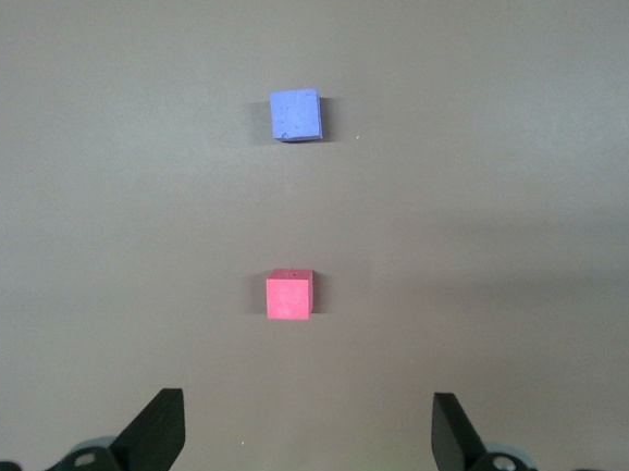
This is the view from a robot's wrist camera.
The range from the camera to the purple-blue cube at <296, 113> is 54.5 cm.
To fit around the red-pink cube at <291, 295>, the fingers should spread 6.8 cm.
